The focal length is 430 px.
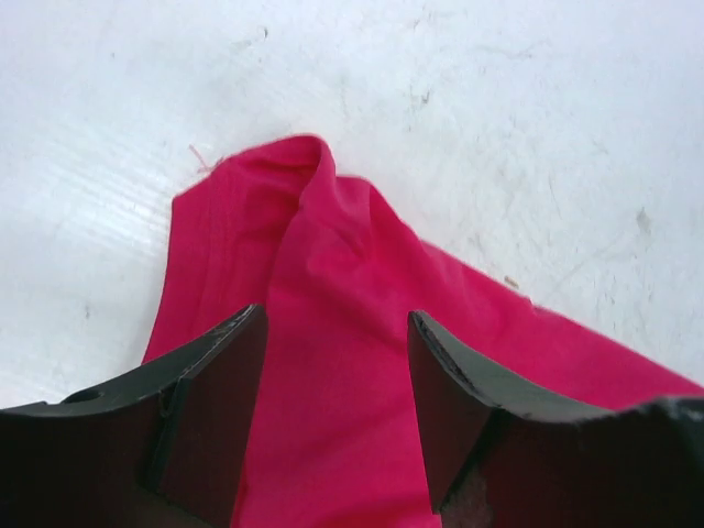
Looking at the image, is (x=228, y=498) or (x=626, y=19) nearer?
(x=228, y=498)

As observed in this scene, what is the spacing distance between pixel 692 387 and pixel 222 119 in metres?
0.378

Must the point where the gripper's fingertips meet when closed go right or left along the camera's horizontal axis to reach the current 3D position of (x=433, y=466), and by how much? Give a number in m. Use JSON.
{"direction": "right", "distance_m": 0.025}

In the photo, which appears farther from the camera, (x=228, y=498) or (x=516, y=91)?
(x=516, y=91)

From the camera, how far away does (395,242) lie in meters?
0.226

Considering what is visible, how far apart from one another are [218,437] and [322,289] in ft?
0.368

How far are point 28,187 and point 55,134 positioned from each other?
0.086 ft

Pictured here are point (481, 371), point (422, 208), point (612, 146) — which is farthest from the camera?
point (612, 146)

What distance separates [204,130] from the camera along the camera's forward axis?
8.29 inches

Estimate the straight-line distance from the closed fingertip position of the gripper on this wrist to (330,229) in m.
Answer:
0.065

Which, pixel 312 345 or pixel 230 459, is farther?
pixel 312 345

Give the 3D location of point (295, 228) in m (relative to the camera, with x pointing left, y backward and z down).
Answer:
(0.025, -0.199, -0.019)

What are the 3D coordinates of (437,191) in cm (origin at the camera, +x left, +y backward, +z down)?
(-5.2, -25.5, -4.5)

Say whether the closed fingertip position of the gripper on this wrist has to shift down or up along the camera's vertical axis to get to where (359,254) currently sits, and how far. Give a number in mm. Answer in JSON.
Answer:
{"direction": "up", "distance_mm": 24}

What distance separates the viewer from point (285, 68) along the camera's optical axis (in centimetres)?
22.5

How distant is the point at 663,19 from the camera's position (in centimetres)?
32.5

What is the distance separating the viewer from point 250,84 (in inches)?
8.60

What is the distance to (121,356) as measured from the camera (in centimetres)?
19.5

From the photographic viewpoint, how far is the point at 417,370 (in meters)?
0.129

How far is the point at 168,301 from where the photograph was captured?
0.200 m

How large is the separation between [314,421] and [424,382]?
0.118 metres

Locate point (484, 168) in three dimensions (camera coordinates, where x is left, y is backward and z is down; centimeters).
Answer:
(-8.3, -26.7, -6.2)

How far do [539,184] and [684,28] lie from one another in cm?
19.6

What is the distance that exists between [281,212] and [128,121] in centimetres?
8.2

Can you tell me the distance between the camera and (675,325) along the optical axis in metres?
0.326

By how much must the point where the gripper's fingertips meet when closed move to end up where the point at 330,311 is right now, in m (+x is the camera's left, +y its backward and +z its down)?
(0.004, -0.064, 0.004)

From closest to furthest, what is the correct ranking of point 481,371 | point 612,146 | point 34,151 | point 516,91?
point 481,371, point 34,151, point 516,91, point 612,146
